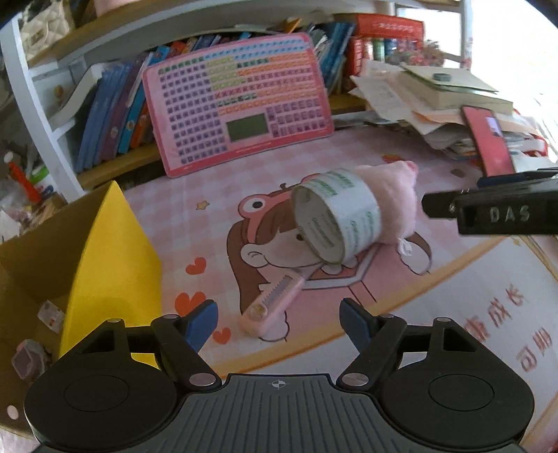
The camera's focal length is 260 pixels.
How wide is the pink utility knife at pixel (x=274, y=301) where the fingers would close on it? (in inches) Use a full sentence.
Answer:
The width of the pink utility knife at pixel (x=274, y=301) is 1.0 in.
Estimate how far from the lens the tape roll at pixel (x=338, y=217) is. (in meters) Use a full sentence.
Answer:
The camera is separated from the tape roll at pixel (x=338, y=217) by 0.197 m.
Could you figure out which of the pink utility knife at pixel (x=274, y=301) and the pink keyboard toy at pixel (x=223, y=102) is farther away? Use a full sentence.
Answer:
Between the pink utility knife at pixel (x=274, y=301) and the pink keyboard toy at pixel (x=223, y=102), the object deeper in the scene is the pink keyboard toy.
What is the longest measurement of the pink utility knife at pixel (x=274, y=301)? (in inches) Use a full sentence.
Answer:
The longest measurement of the pink utility knife at pixel (x=274, y=301) is around 2.7 in.
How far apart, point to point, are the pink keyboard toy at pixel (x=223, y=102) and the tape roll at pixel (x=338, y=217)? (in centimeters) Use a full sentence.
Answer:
A straight line from the pink keyboard toy at pixel (x=223, y=102) to the tape roll at pixel (x=338, y=217) would be 32.3 cm long.
